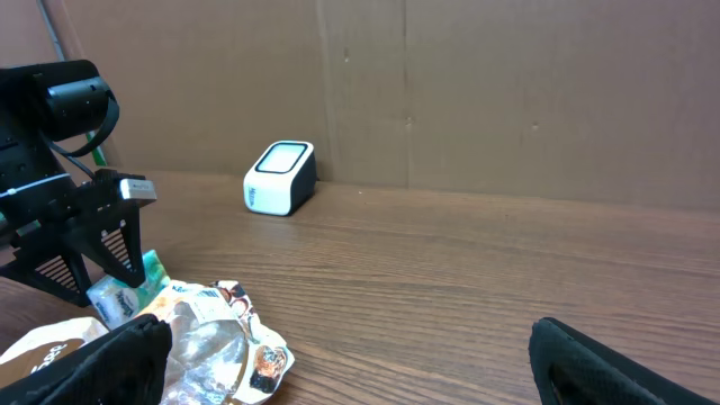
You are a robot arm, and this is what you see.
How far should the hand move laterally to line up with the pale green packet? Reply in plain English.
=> Lining my fingers up with the pale green packet takes a sideways move of 21.8 centimeters left.
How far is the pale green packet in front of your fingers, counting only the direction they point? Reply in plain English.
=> Along the tool axis, the pale green packet sits beyond the tool tip by 18.9 centimeters.
